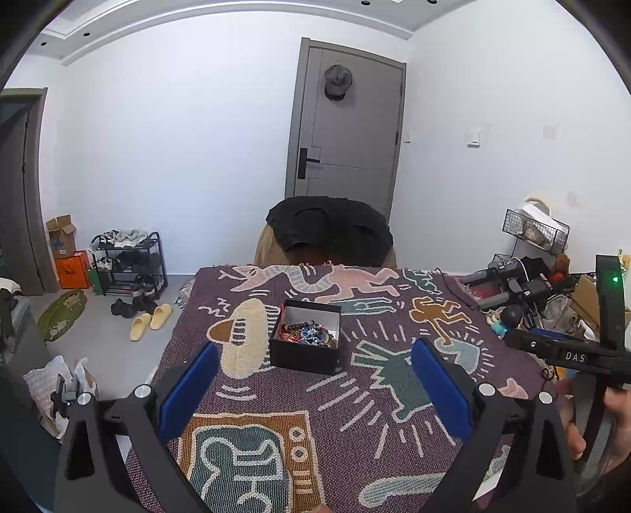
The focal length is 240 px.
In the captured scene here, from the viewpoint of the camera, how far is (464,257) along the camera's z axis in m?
1.15

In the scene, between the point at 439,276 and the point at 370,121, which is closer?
the point at 439,276

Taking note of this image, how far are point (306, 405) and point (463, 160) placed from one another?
4.587ft

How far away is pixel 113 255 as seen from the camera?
57.77 inches

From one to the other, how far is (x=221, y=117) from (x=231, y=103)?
0.13 meters

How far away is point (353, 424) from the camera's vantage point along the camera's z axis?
279 millimetres

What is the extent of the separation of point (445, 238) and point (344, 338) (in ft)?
3.83

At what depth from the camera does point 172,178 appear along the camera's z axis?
1.50m

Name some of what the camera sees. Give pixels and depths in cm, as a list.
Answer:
- patterned blanket [276,395]: 31.5 cm
- black box [306,337]: 37.0 cm

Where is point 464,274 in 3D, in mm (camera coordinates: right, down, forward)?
(576, 14, 815)

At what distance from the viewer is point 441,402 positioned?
0.08m

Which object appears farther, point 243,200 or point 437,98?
point 243,200

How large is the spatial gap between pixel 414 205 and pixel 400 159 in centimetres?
44.0

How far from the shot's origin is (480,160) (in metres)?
0.95

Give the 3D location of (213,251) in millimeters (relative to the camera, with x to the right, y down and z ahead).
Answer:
(-822, -155, 1834)

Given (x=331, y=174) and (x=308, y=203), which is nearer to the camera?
(x=308, y=203)

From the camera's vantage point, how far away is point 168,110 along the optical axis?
1248 mm

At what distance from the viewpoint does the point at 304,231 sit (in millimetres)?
809
